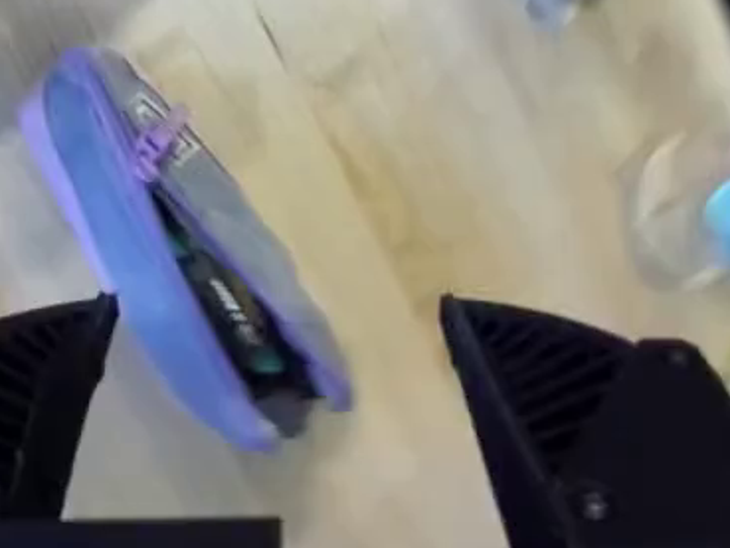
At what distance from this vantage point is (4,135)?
0.357 metres

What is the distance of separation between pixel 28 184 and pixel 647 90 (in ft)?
1.352

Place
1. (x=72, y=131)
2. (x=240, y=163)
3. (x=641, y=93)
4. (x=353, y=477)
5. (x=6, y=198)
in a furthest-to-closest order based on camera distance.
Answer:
(x=641, y=93) → (x=353, y=477) → (x=240, y=163) → (x=6, y=198) → (x=72, y=131)

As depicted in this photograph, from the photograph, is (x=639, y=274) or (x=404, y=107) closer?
(x=404, y=107)

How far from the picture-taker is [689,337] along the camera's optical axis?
54.2cm

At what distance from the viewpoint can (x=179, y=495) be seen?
39.7 cm

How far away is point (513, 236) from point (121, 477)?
28.2 centimetres

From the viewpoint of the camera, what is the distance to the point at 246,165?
40.9 cm

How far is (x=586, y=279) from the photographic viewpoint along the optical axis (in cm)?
50.6

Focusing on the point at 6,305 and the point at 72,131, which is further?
the point at 6,305

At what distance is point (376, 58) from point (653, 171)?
8.29 inches

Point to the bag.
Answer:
(184,272)

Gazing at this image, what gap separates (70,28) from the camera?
37.0 cm

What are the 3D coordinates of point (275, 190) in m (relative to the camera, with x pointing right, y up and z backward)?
(-0.052, 0.048, -0.417)

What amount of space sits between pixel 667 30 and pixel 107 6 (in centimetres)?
38.2

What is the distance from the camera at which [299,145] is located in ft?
1.386

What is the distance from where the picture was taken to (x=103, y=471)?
0.379m

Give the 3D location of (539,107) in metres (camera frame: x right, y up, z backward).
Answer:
(0.112, 0.109, -0.489)
